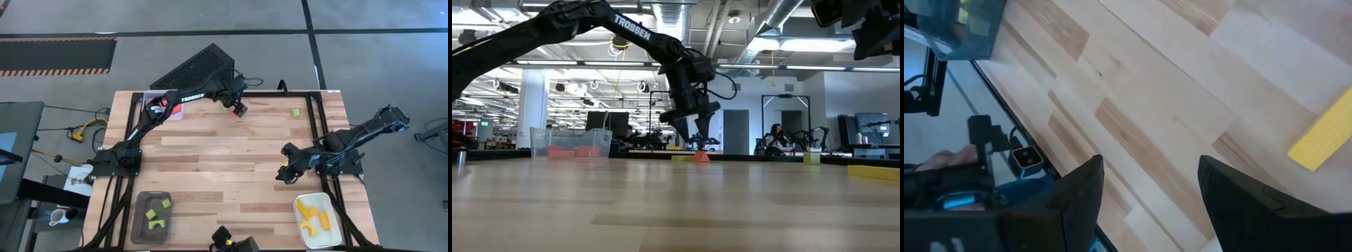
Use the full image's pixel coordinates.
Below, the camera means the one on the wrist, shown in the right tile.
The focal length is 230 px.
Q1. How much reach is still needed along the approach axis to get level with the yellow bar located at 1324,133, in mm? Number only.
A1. 79

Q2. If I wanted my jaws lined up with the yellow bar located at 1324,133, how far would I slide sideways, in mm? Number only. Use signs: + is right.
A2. 152

